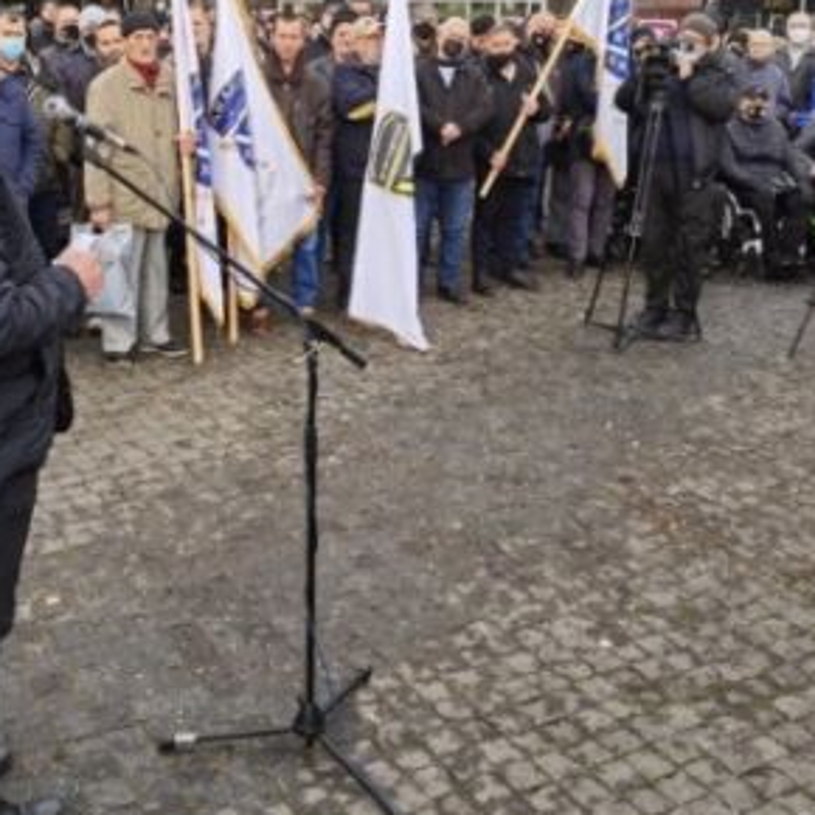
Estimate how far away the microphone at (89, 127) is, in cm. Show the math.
Opposite edges: (47, 95), (132, 152)
True span parallel to the image plane ≈ 29.7 cm
Apparent span = sqrt((132 - 47)^2 + (152 - 95)^2) = 102 px
Focal length ≈ 1260 px
Distance from the camera = focal length * true span / apparent span = 1260 * 29.7 / 102 = 366.9 cm
